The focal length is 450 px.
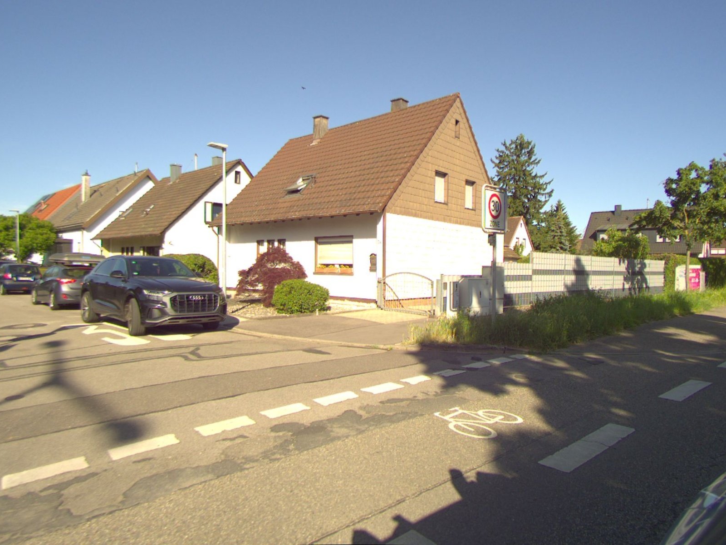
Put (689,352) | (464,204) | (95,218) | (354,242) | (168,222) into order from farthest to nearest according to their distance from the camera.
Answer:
(95,218)
(168,222)
(464,204)
(354,242)
(689,352)

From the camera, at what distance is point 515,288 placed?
15.2 m

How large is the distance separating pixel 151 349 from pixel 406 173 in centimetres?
1000

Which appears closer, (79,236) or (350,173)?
(350,173)

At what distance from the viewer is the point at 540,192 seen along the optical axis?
232ft

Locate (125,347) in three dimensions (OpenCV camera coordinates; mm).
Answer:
(-4233, 1275, 7947)

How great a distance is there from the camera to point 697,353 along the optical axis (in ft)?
28.5

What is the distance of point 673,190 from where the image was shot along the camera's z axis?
19405 millimetres

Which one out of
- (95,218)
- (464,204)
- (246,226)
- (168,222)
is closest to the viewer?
(464,204)

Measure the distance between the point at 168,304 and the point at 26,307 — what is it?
9.33 metres

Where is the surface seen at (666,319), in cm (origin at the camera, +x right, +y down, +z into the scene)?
(844, 124, 1271)

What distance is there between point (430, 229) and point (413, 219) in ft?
3.61

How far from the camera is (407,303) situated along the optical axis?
50.6 feet

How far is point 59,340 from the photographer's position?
8694 mm

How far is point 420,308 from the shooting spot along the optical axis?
14212 mm

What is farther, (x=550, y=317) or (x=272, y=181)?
(x=272, y=181)

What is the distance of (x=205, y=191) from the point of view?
26107mm

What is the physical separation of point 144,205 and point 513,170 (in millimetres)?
56115

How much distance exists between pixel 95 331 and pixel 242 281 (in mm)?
5816

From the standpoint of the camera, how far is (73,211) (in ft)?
135

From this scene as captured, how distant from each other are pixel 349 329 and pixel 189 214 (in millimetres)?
18510

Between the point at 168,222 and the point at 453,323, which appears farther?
the point at 168,222

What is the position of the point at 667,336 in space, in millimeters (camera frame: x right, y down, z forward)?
(6806, 1380, 10236)
